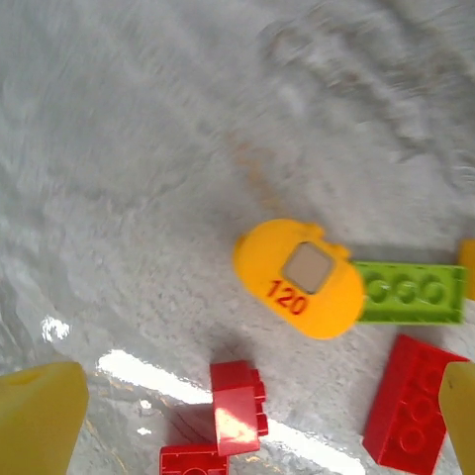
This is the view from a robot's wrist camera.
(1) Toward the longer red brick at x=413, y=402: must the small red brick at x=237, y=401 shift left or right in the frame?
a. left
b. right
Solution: b
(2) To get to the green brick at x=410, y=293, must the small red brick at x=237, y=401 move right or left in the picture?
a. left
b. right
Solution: b
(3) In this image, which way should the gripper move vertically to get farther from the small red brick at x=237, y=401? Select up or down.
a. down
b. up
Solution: b
